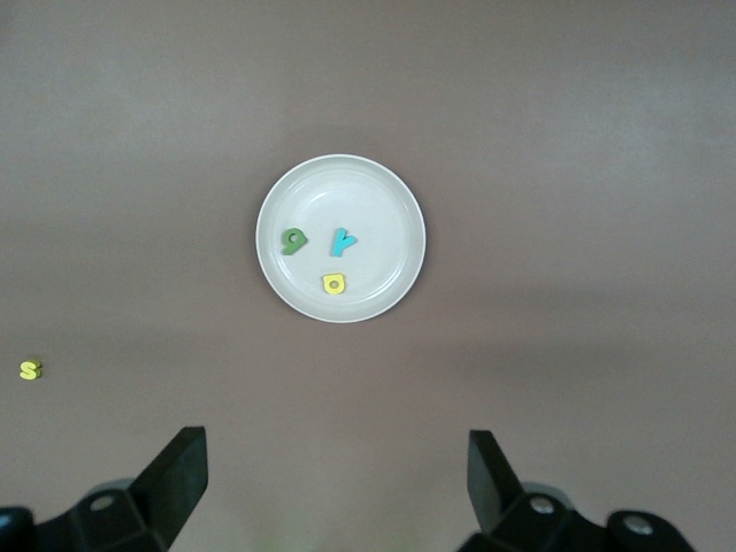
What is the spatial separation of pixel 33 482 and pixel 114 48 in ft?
1.894

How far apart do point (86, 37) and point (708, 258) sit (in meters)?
0.786

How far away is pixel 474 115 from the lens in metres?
0.518

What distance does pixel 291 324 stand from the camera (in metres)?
0.566

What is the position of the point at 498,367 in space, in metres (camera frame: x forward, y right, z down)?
(0.580, 0.166, 0.117)

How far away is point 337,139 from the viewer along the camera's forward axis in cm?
52.1

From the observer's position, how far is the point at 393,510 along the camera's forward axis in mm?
622

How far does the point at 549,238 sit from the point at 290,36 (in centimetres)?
38.6

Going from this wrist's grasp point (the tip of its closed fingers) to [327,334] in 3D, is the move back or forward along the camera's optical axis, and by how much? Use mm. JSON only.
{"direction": "forward", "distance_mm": 405}

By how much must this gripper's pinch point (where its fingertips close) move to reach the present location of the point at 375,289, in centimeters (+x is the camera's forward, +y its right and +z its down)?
(38.7, 1.6, -4.6)

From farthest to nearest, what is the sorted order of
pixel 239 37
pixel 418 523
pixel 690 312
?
pixel 418 523 → pixel 690 312 → pixel 239 37

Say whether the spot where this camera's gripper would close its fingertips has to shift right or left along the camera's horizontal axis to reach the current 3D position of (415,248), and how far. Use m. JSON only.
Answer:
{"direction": "right", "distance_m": 0.064}

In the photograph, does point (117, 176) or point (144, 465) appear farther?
point (144, 465)

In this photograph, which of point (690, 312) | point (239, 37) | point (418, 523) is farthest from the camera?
point (418, 523)

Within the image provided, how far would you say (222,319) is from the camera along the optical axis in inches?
22.17

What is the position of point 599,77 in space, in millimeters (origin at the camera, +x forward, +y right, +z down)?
(511, 265, -232)

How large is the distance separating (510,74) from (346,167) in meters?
0.216

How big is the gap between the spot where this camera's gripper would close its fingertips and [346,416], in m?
0.447

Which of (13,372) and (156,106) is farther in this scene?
(13,372)

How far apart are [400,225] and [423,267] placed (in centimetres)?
6.0

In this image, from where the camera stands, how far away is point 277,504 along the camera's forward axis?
2.030 feet

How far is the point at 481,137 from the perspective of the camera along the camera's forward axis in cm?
52.3

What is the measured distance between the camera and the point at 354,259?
54.6 cm

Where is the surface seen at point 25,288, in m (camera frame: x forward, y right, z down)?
(0.550, -0.431, 0.013)

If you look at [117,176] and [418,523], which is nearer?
[117,176]

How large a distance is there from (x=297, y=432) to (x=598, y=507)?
1.436 feet

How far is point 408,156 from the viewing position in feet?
1.727
